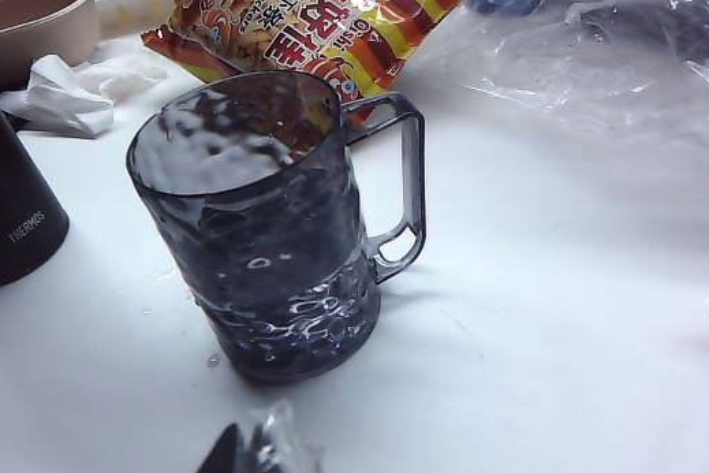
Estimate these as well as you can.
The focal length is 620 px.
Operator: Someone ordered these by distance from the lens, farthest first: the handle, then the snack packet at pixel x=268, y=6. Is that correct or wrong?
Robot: wrong
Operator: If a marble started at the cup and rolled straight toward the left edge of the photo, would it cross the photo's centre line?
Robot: no
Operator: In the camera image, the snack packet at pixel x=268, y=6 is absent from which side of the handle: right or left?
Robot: right
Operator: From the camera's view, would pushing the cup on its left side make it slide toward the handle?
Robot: yes
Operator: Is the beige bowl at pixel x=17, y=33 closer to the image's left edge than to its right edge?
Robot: yes
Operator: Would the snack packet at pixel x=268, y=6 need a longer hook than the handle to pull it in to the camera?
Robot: yes
